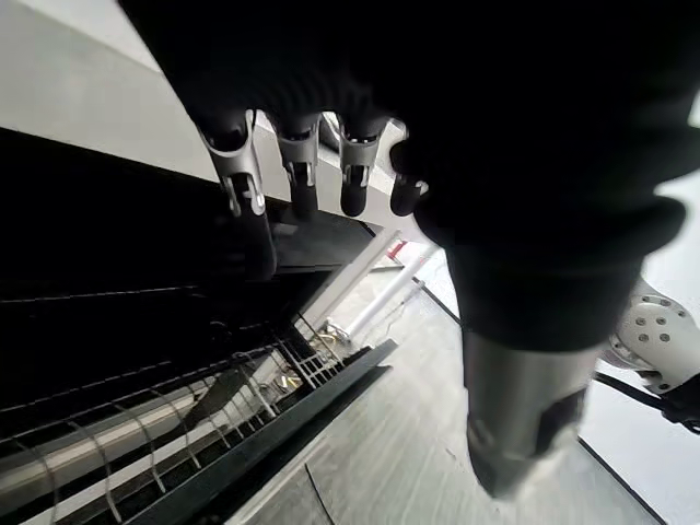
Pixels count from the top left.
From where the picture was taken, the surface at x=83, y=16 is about 13.7 cm away.
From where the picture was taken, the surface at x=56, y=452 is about 36.3 cm away.
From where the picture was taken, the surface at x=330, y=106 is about 6.8 cm away.
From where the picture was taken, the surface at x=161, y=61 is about 6.8 cm away.
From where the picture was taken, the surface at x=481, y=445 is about 9.6 cm away.
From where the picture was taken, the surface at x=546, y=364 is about 7.3 cm away.
